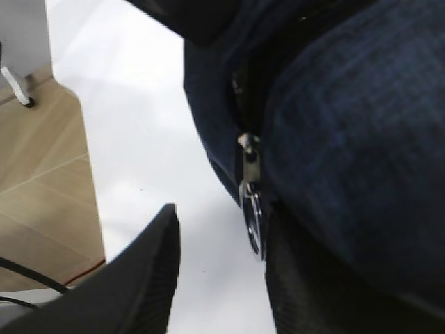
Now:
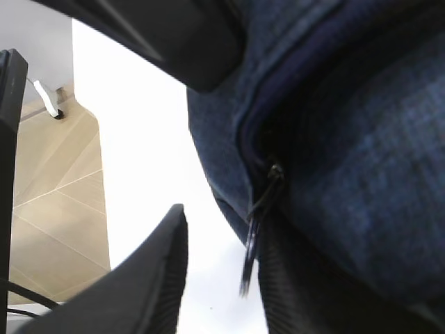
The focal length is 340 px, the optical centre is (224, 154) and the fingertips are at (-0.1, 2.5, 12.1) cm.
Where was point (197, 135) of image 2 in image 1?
[193, 90]
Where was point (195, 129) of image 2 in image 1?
[190, 85]
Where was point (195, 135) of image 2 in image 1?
[190, 91]
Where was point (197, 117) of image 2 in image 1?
[193, 73]
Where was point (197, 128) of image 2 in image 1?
[192, 83]
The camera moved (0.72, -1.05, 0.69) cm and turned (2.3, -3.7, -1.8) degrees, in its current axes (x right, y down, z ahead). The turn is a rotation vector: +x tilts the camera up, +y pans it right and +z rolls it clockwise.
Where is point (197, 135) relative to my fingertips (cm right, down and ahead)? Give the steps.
Match in image 1: (193, 90)
Lens distortion: small
Without the rotation = (193, 90) rotated by (-2.3, 3.7, 1.8) degrees = (217, 104)
Parallax in y = 104 - 135 = -31 px
Pixels from centre = 104 - 154 = -50 px
Depth = (focal length * move down - pixels from centre * move ahead) / parallax = (340 * (-1.05) - (-50) * 0.69) / (-31) = (-357 - (-34.5)) / (-31) = -322.5 / (-31) = 10.4 cm
Right of the camera = (x - centre x) * depth / focal length = (197 - 224) * 10.4 / 340 = -0.8 cm
Down from the camera = (y - centre y) * depth / focal length = (135 - 154) * 10.4 / 340 = -0.6 cm
From the fingertips = (right, down, depth) - fingertips = (-0.8, -0.6, 10.4) - (-0.1, 2.5, 12.1) = (-0.7, -3.1, -1.7) cm
Would closing now pinch that exact spot? no
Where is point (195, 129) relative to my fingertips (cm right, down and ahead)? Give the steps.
Match in image 1: (190, 85)
Lens distortion: small
Without the rotation = (190, 85) rotated by (-2.3, 3.7, 1.8) degrees = (214, 99)
Parallax in y = 99 - 129 = -30 px
Pixels from centre = 99 - 154 = -55 px
Depth = (focal length * move down - pixels from centre * move ahead) / parallax = (340 * (-1.05) - (-55) * 0.69) / (-30) = (-357 - (-37.95)) / (-30) = -319.05 / (-30) = 10.6 cm
Right of the camera = (x - centre x) * depth / focal length = (195 - 224) * 10.6 / 340 = -0.9 cm
Down from the camera = (y - centre y) * depth / focal length = (129 - 154) * 10.6 / 340 = -0.8 cm
From the fingertips = (right, down, depth) - fingertips = (-0.9, -0.8, 10.6) - (-0.1, 2.5, 12.1) = (-0.8, -3.3, -1.5) cm
Would closing now pinch that exact spot? no
